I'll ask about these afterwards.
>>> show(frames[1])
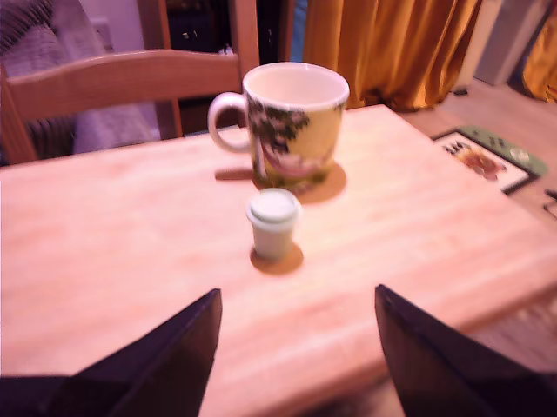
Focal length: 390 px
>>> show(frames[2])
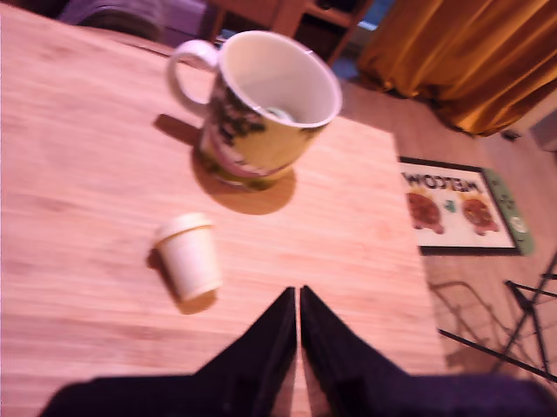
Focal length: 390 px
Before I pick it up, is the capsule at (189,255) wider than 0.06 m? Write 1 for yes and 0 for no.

0

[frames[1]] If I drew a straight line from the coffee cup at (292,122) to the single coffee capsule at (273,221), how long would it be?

0.08 m.

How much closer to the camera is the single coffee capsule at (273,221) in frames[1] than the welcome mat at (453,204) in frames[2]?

1.39 m.

